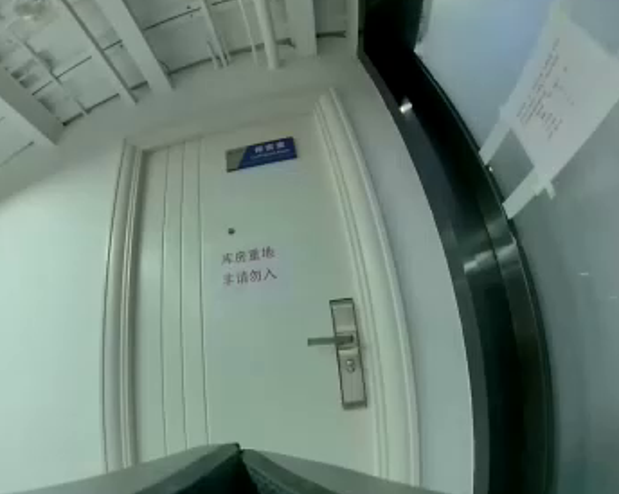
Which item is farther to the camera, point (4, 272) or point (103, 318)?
point (4, 272)

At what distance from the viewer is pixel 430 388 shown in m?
0.720

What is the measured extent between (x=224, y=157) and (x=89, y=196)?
2.223ft

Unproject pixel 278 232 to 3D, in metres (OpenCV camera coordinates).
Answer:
(-0.111, -0.053, 0.987)

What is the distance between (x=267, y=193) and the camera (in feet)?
3.505

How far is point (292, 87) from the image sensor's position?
134.1 centimetres

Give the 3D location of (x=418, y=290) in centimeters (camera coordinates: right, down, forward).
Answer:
(35.0, 12.7, 86.1)

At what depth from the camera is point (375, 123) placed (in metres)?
1.210

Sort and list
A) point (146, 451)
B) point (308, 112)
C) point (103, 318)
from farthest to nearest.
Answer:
point (308, 112) > point (103, 318) > point (146, 451)

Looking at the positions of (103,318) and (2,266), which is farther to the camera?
(2,266)

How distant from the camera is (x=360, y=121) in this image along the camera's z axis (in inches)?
47.80

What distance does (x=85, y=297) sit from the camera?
816 millimetres

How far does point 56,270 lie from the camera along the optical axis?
2.862ft

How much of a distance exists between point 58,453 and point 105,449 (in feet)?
0.831

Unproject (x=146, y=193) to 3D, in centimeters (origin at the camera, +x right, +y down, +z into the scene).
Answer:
(-70.6, -27.2, 109.1)

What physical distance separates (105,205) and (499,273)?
1532mm

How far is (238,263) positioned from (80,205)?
2.881 feet

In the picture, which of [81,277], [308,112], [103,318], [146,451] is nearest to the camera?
[146,451]

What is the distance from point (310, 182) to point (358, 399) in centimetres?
79.8

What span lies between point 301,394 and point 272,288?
1.166 feet

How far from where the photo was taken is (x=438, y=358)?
0.763m

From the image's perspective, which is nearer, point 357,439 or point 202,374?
point 357,439

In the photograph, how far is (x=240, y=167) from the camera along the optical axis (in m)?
1.131
